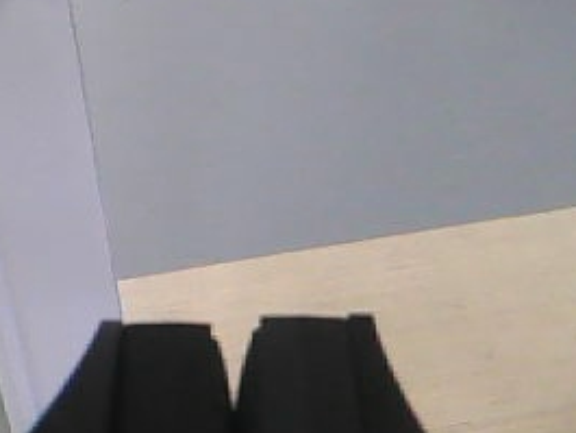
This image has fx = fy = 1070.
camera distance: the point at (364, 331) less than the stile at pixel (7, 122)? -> yep
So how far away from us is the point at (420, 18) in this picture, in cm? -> ~192 cm
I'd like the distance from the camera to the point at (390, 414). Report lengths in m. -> ~0.10 m
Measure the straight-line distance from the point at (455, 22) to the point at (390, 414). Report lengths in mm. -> ~1866 mm
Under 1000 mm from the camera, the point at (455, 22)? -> nope
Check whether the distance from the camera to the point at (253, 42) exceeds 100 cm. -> yep
